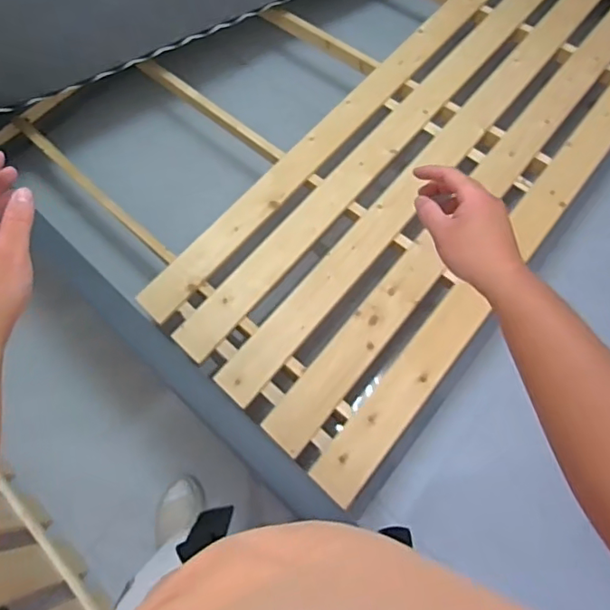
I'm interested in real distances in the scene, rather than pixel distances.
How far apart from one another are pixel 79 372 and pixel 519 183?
1.32 metres

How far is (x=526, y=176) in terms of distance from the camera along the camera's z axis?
1.40m

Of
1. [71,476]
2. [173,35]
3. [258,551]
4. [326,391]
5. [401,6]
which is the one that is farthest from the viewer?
[401,6]

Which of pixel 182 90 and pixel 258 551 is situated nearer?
pixel 258 551

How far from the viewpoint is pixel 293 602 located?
0.36 metres

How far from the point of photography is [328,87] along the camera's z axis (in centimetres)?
180.1

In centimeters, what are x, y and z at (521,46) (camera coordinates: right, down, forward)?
(65.7, -79.4, 154.5)

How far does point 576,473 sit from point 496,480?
2.699 ft

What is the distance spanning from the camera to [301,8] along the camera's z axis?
5.859ft

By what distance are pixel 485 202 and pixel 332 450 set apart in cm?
81.0

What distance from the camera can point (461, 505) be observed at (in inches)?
47.47

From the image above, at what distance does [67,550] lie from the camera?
1.28 metres

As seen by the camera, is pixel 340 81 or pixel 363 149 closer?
pixel 363 149

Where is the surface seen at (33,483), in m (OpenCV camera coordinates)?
(-0.725, 0.444, 1.536)

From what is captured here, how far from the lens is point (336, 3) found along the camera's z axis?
1.77m

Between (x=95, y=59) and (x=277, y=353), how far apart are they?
2.986ft

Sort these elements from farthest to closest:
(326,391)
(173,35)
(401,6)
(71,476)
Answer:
(401,6) > (71,476) > (173,35) > (326,391)

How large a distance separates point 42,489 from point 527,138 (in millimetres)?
1608

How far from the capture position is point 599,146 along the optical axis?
141.5 cm

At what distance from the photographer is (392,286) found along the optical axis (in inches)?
51.23

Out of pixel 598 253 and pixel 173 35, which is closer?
pixel 173 35

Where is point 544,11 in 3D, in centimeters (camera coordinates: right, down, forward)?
(75.7, -93.6, 158.7)

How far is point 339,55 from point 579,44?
718 millimetres
